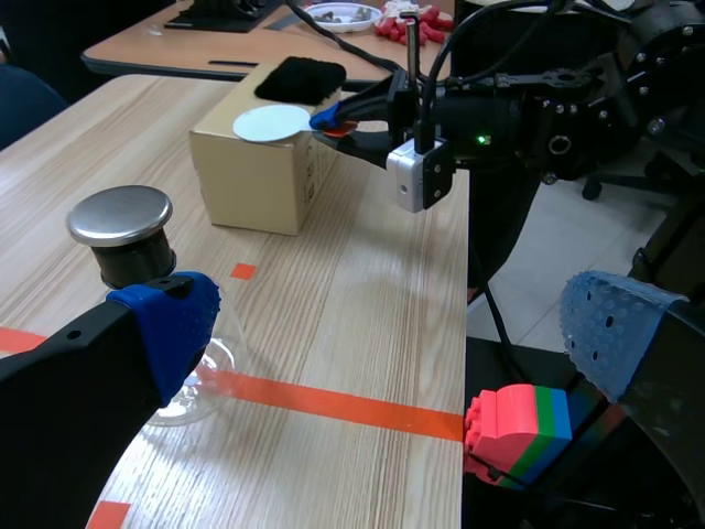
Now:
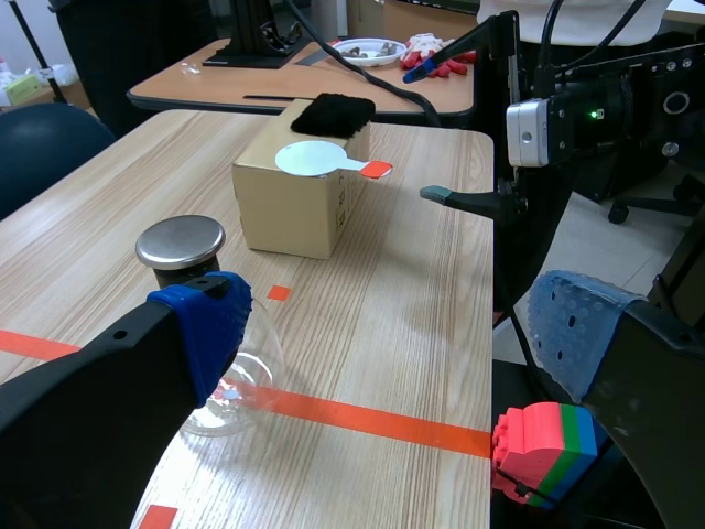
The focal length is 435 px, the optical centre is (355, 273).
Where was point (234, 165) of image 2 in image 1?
[191, 133]
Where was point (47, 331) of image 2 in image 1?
out of view
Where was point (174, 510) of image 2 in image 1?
[126, 506]
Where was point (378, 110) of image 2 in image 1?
[350, 78]
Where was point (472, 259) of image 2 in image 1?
[447, 233]
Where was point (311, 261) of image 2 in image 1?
[278, 237]
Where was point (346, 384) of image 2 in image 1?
[313, 367]
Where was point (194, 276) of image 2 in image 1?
[138, 254]
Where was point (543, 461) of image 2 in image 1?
[516, 444]
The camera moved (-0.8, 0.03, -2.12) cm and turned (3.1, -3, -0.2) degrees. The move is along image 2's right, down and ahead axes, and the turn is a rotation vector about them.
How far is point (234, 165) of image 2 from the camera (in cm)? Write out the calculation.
In image 1: (191, 133)
Lens distortion: small
With the camera's turn undone = (191, 133) rotated by (-3.1, 3, 0.2) degrees = (219, 160)
Parallax in x = 219 - 234 = -15 px
Pixels from centre = 219 - 355 = -136 px
Depth = (focal length · move right - pixels from centre · move ahead) / parallax = (435 · (-0.8) - (-136) · (-2.12)) / (-15) = (-348 - 288.32) / (-15) = -636.32 / (-15) = 42.4 cm
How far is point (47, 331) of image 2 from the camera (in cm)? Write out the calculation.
In image 1: out of view, so can't triangulate
Depth ≈ 39.8 cm
